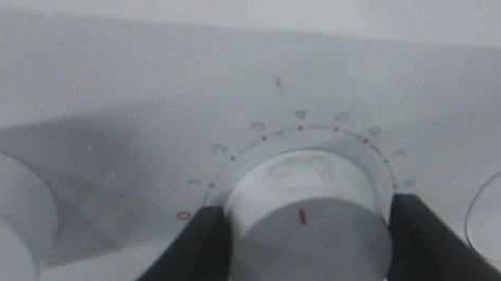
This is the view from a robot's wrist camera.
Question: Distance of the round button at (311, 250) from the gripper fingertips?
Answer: 0.9 centimetres

